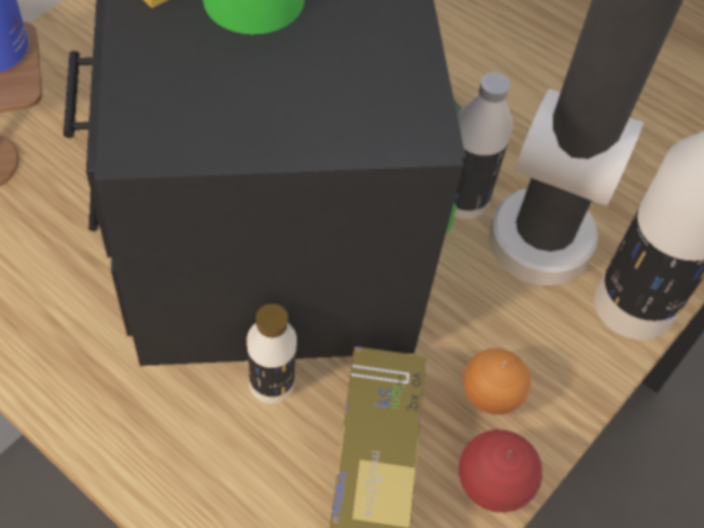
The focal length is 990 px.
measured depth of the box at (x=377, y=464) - 925mm
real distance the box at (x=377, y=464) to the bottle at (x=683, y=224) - 357mm
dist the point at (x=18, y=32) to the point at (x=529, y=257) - 599mm
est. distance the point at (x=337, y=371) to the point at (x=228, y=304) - 163mm
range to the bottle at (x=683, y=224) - 932mm
